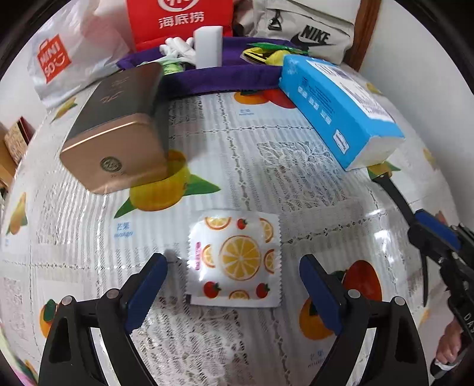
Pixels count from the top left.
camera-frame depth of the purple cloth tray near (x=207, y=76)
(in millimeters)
approximately 174 millimeters
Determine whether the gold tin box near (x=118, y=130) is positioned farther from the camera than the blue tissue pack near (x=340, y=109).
nope
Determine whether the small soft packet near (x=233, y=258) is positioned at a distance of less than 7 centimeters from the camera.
nope
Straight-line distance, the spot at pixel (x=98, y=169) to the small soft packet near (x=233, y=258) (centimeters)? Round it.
approximately 12 centimeters
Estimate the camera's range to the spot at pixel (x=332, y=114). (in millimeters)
approximately 142 millimeters
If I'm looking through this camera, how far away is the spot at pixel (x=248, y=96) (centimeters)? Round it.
approximately 20 centimeters
